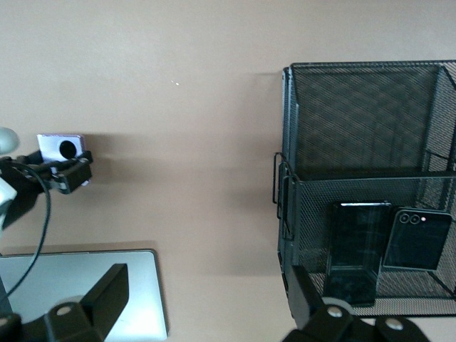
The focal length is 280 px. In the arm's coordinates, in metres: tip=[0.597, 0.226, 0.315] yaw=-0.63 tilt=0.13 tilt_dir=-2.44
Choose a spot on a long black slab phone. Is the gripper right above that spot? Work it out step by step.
Long black slab phone: at (355, 249)
Where the gripper would land: (227, 162)
Offset right in the picture ≈ 0.171 m
Offset up in the picture ≈ -0.089 m
Picture right, in the arm's axes = (cos(yaw), sin(yaw)) = (cos(-0.63), sin(-0.63)) = (0.808, -0.589)
Picture up, in the arm's axes = (-sin(yaw), cos(yaw)) = (0.589, 0.808)
Move = offset right * picture right + offset up * picture up = 0.171 * (0.808, -0.589) + (-0.089) * (0.589, 0.808) = (0.086, -0.173) m
Target = tip + move = (0.597, 0.226) + (0.086, -0.173) = (0.683, 0.053) m
Distance to move = sqrt(0.086^2 + (-0.173)^2) = 0.193 m
Lined up (within 0.02 m)? 0.193 >= 0.02, so no
